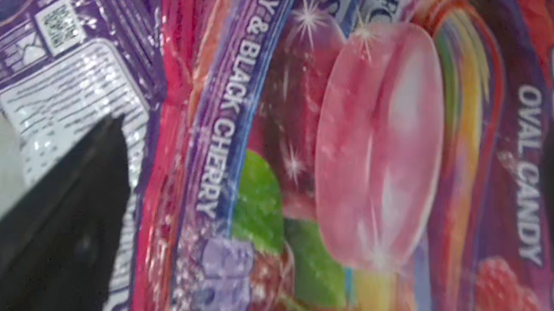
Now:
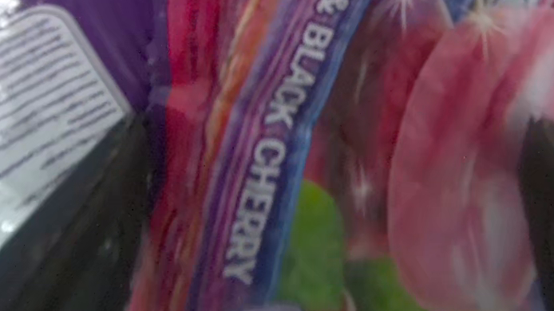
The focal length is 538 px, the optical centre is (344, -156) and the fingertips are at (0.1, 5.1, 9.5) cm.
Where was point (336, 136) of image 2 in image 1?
[272, 123]
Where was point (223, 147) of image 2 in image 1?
[194, 125]
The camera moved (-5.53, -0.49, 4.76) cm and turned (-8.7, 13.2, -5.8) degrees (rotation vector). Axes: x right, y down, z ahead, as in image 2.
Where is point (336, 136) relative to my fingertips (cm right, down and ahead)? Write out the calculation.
In image 1: (272, 123)
Lens distortion: small
Corrected for the turn = (272, 123) rotated by (8.7, -13.2, 5.8) degrees = (124, 25)
Disparity in x = 124 − 336 = -212 px
Pixels from centre = 124 − 344 = -220 px
Depth = (focal length × move right − pixels from centre × move ahead) ÷ disparity = (538 × (-5.53) − (-220) × 4.76) ÷ (-212) = (-2975.14 − (-1047.2)) ÷ (-212) = -1927.94 ÷ (-212) = 9.1 cm
Right of the camera ≈ -0.1 cm
Down from the camera ≈ 4.6 cm
From the fingertips = (right, down, depth) − fingertips = (-0.1, 4.6, 9.1) − (0.1, 5.1, 9.5) = (-0.2, -0.5, -0.4) cm
If I closed now, would that point be between the fingertips? yes
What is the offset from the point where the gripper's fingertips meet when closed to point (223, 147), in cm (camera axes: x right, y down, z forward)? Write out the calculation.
In image 1: (194, 125)
Lens distortion: small
Corrected for the turn = (194, 125) rotated by (8.7, -13.2, 5.8) degrees = (38, 27)
Disparity in x = 38 − 223 = -185 px
Pixels from centre = 38 − 344 = -306 px
Depth = (focal length × move right − pixels from centre × move ahead) ÷ disparity = (538 × (-5.53) − (-306) × 4.76) ÷ (-185) = (-2975.14 − (-1456.56)) ÷ (-185) = -1518.58 ÷ (-185) = 8.2 cm
Right of the camera ≈ -1.8 cm
Down from the camera ≈ 4.3 cm
From the fingertips = (right, down, depth) − fingertips = (-1.8, 4.3, 8.2) − (0.1, 5.1, 9.5) = (-1.9, -0.8, -1.3) cm
If I closed now, would that point be between the fingertips? maybe
